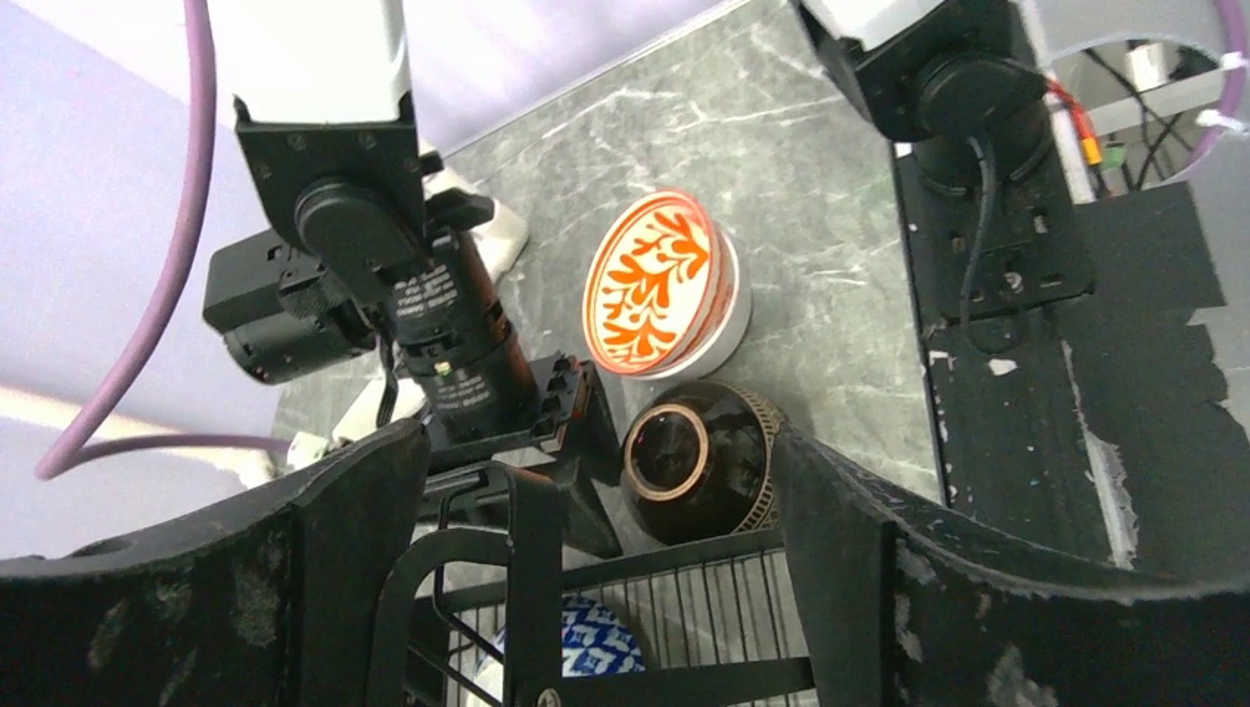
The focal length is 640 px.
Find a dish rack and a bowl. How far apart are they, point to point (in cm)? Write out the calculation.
Dish rack: pixel (700, 595), depth ≈ 37.4 cm
Bowl: pixel (696, 470), depth ≈ 33.9 cm
Offset across the image ≈ 8.0 cm
Depth offset = 37.4 − 33.9 = 3.5 cm
Straight-line distance = √(offset across the image² + depth offset²) = √(8.0² + 3.5²) = 8.7 cm
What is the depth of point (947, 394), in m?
0.332
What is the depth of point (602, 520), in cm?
34.4
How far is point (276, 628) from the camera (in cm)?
8.4
